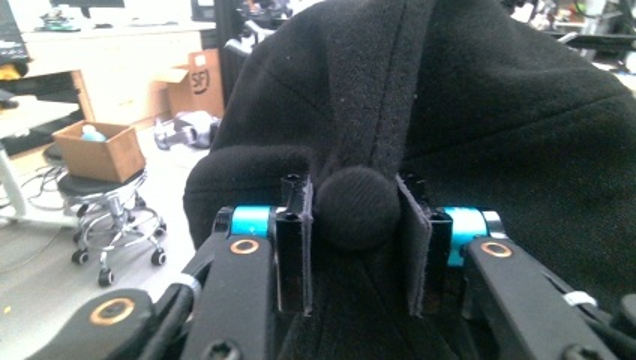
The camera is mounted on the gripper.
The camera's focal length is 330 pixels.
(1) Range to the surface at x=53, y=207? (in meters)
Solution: about 1.795 meters
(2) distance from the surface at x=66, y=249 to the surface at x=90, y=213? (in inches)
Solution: about 8.1 inches
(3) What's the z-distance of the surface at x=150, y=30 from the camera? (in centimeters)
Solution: about 279.7 centimeters
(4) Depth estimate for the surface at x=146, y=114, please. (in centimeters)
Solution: about 289.4 centimeters
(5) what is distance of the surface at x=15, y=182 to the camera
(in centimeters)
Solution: about 160.2 centimeters
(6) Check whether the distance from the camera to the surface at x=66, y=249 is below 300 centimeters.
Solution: yes
